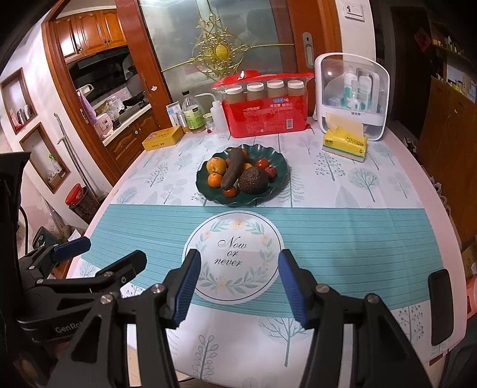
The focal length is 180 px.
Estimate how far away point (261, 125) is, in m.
0.586
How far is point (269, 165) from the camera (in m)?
0.470
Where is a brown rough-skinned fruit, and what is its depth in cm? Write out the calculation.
Position in the image: (254, 179)
Endpoints: (238, 180), (268, 180)
Size in the image = 268 - 238 = 30 px
Real size ≈ 6.7 cm
Depth = focal length × real size / size in the image = 180 × 6.7 / 30 = 40.2 cm
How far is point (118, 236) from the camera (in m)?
0.432
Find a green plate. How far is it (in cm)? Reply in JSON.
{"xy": [257, 151], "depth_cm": 52.5}
